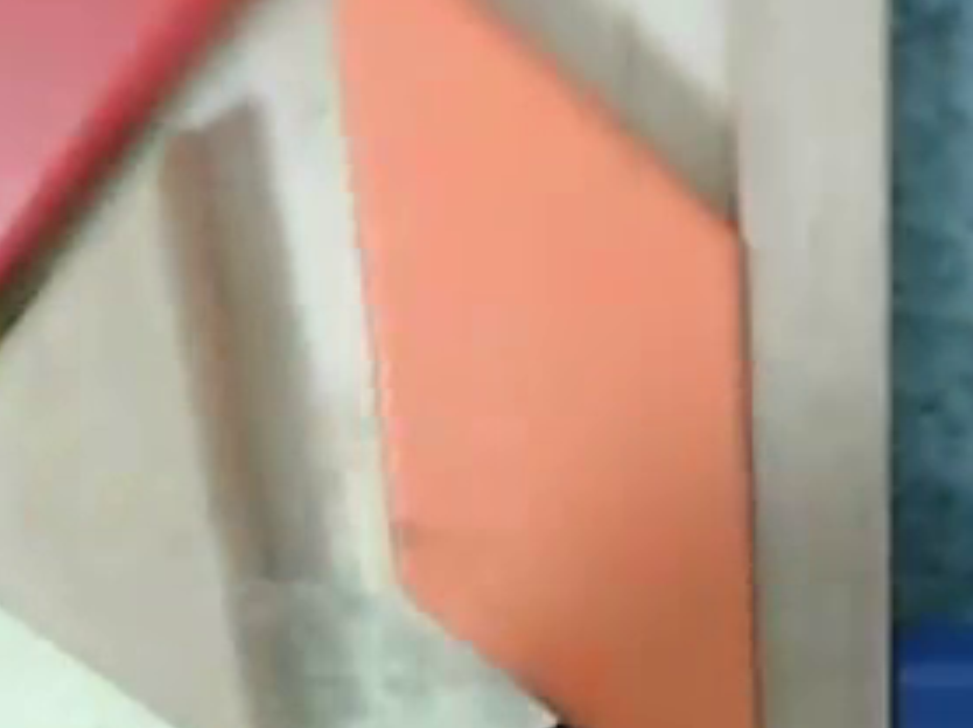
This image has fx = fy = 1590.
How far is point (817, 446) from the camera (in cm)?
12.1
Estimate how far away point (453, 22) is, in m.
0.11
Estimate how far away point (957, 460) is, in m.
0.12
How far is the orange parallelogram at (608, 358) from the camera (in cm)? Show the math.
Real size: about 2.8 cm
Edge pixels: (375, 387), (746, 342)
Apparent size = sqrt((746 - 375)^2 + (387 - 342)^2) = 374 px
Distance from the camera = focal length * real size / apparent size = 1590 * 2.8 / 374 = 11.9 cm
